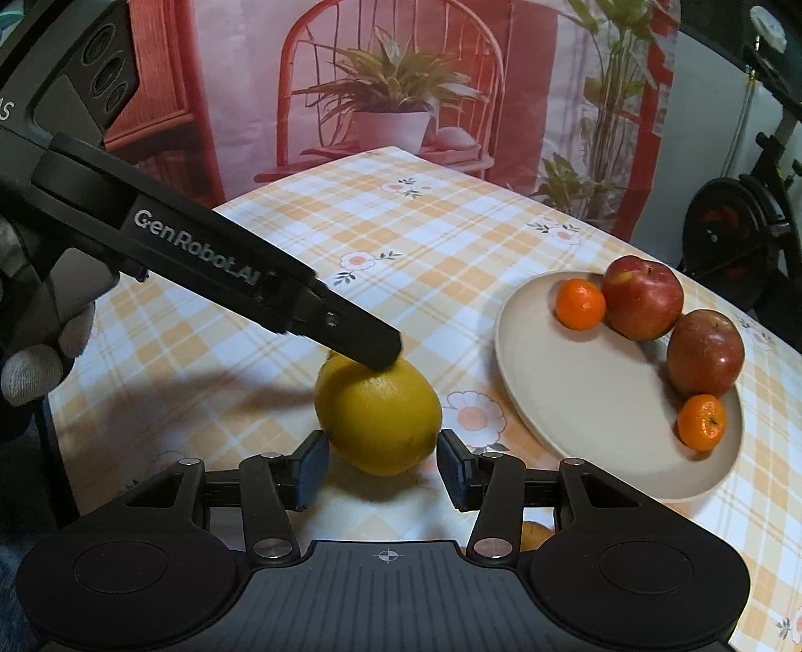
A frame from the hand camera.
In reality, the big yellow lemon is 4.8 centimeters wide.
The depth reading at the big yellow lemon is 12.9 centimeters.
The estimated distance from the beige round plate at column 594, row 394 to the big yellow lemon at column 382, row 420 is 15.9 centimeters.
